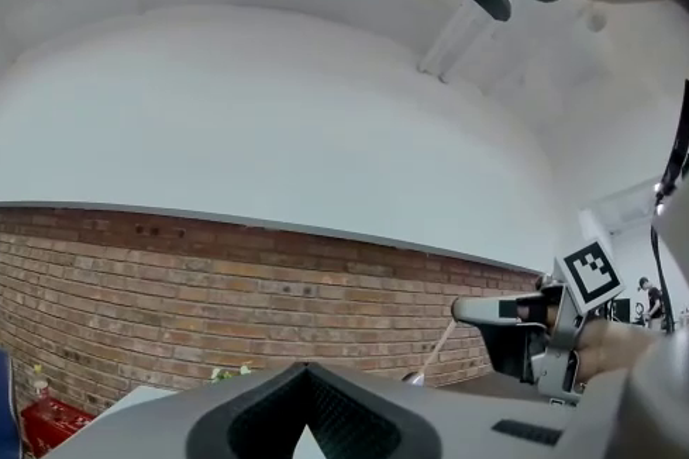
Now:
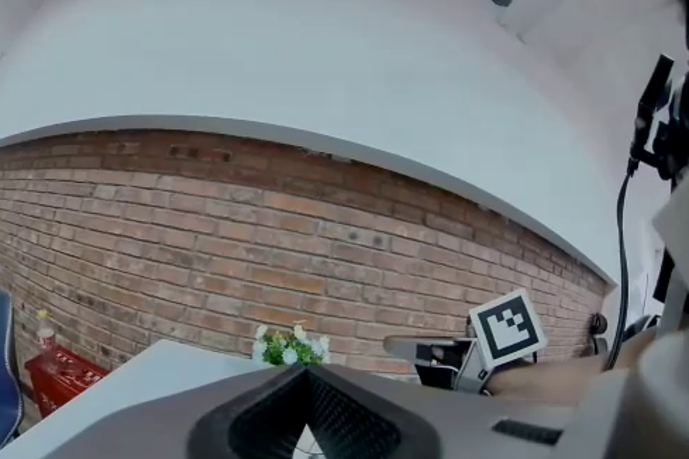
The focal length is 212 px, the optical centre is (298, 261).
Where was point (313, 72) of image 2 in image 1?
[242, 163]
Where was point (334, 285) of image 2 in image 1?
[275, 330]
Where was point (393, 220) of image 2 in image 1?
[319, 272]
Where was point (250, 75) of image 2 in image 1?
[193, 170]
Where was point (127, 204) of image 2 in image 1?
[103, 274]
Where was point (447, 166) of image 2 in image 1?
[354, 226]
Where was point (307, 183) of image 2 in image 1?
[246, 251]
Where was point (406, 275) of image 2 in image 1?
[335, 315]
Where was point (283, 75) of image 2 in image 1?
[219, 168]
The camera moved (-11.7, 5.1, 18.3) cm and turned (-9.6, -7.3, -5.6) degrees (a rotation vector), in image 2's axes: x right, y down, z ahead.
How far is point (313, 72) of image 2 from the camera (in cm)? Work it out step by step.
In image 1: (242, 163)
Lens distortion: too large to triangulate
Depth ≈ 48.7 cm
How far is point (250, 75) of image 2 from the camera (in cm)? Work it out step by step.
In image 1: (193, 170)
Lens distortion: too large to triangulate
Depth ≈ 47.9 cm
